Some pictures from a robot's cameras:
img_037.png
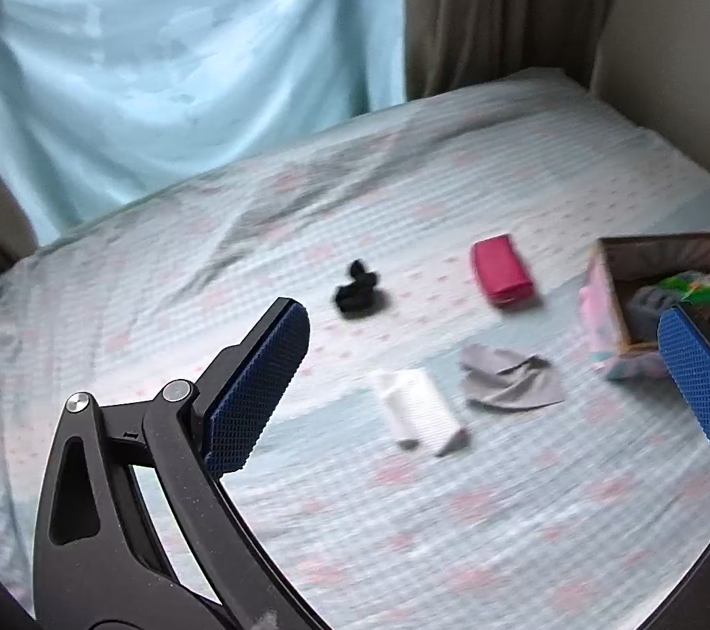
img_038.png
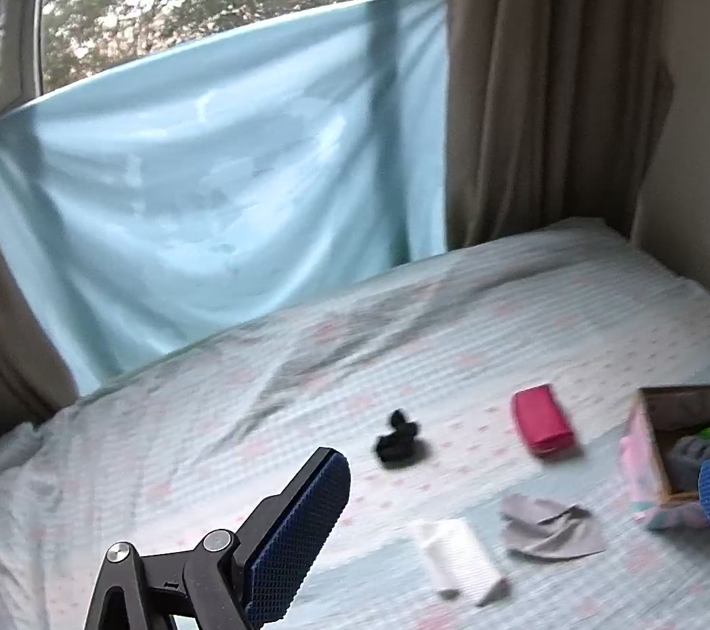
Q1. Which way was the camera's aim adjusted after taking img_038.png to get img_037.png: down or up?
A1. Down.

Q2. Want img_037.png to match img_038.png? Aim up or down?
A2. Up.

